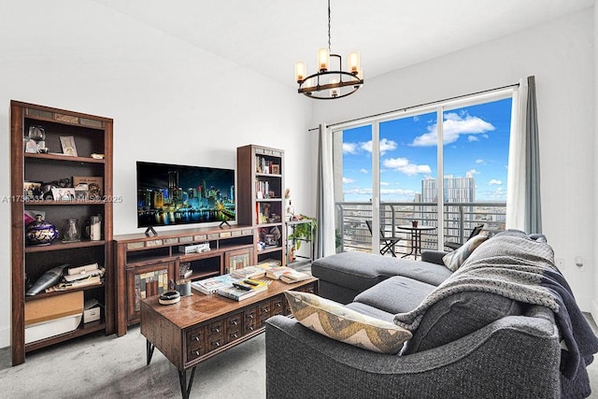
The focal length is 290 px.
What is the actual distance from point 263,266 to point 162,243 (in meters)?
0.94

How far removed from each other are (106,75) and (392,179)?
368cm

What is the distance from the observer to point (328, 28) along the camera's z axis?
9.74 feet

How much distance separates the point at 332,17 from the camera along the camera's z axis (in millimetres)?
2787

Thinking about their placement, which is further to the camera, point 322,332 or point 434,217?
point 434,217

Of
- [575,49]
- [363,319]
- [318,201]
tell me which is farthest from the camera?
[318,201]

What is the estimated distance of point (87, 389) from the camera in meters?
1.66

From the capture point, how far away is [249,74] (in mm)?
3936

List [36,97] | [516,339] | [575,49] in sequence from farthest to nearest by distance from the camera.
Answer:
[575,49] → [36,97] → [516,339]

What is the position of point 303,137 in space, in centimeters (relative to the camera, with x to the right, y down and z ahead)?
(7, -104, 480)

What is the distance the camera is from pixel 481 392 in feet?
2.31

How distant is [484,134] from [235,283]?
3429 millimetres

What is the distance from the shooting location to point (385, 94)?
4.09 metres

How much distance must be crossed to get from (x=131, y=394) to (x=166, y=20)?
10.4 ft

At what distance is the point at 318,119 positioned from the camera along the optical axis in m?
4.89

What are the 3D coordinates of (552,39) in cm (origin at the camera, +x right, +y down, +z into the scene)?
(255, -161, 288)

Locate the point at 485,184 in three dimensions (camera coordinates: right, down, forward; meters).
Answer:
(2.29, -0.18, 3.52)

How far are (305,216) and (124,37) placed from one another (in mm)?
3144

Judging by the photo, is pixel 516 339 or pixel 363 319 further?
pixel 363 319

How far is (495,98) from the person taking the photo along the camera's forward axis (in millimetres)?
3283

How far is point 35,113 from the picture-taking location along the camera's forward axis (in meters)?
1.99

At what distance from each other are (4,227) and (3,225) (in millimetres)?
16

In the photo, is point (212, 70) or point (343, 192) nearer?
point (212, 70)
